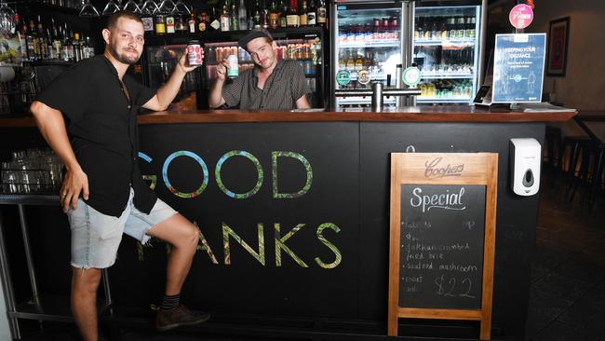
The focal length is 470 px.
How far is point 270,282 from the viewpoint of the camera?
262 centimetres

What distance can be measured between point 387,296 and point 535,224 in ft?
2.75

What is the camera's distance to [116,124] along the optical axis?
2.08 meters

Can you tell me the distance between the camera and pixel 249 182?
2.52m

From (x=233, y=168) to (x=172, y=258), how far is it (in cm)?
56

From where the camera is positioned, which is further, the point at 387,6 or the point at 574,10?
the point at 574,10

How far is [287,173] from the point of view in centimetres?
248

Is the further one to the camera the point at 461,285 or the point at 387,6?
the point at 387,6

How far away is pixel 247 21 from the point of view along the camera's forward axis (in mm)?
5238

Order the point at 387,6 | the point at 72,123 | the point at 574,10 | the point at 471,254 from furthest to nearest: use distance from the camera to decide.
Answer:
the point at 574,10
the point at 387,6
the point at 471,254
the point at 72,123

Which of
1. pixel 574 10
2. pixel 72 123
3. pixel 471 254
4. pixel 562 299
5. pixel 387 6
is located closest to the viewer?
pixel 72 123

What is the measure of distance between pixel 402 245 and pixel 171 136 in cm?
135

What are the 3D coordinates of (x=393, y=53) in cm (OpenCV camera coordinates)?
(100, -128, 515)

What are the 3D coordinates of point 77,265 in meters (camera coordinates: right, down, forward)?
(-1.03, 0.43, 2.16)

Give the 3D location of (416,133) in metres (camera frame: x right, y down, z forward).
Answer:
(0.57, -0.18, 2.35)

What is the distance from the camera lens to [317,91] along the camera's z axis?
16.7 ft

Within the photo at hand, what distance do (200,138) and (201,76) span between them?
3.09 meters

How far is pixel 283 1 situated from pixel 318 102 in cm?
130

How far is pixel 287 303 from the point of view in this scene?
263 cm

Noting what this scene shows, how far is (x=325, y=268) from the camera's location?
256 centimetres

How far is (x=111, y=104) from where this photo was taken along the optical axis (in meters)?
2.04

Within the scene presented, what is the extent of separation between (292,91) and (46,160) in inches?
63.7

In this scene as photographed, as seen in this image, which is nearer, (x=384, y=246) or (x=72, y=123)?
(x=72, y=123)
